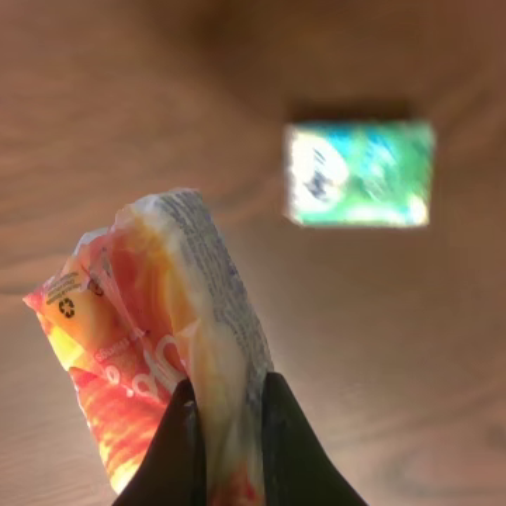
[request] open gripper how much for the teal box near (x=360, y=163)?
[reply] The width of the teal box near (x=360, y=163) is 77mm.
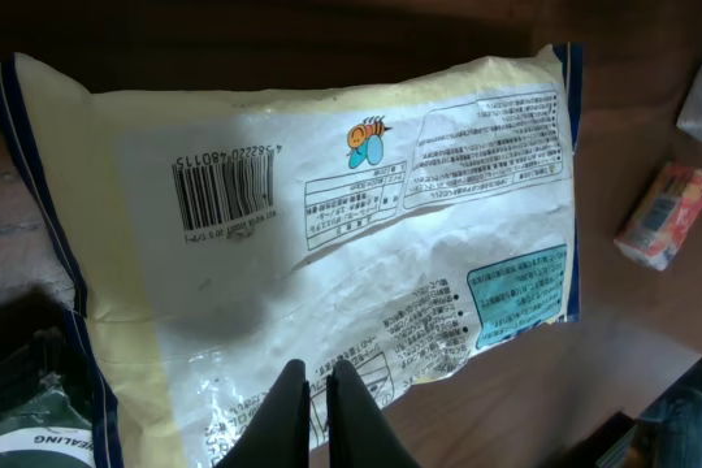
[request] open gripper how much for the barcode near (x=224, y=190)?
[reply] The width of the barcode near (x=224, y=190) is 14mm.
